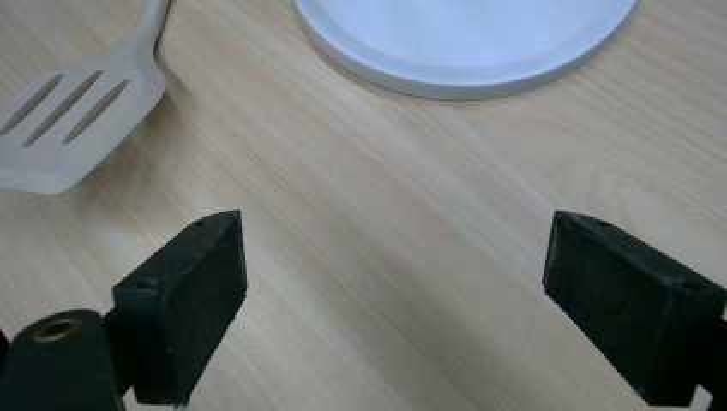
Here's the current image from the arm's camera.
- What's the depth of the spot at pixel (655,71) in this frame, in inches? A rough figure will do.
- The depth is 8 inches.
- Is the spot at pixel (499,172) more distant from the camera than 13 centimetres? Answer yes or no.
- yes
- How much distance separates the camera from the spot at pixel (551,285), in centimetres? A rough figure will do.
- It's 10 centimetres away.
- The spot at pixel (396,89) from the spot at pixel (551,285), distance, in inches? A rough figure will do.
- Best guess: 5 inches.
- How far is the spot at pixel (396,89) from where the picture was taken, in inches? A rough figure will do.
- It's roughly 8 inches from the lens.
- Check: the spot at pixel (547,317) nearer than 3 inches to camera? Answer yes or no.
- no
